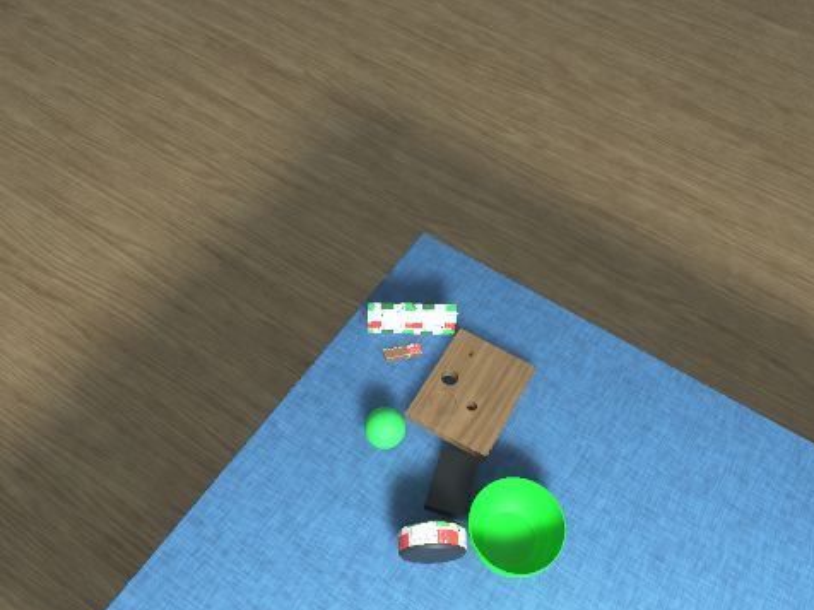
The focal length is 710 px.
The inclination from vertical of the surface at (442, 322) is 1 deg.
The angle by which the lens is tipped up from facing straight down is 33 deg.
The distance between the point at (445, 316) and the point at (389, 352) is 10.0 centimetres.
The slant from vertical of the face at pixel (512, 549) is 90 deg.
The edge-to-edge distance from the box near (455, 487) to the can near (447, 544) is 2.2 centimetres.
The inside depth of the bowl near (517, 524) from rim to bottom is 6.1 centimetres.
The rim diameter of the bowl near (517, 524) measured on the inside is 12.0 centimetres.
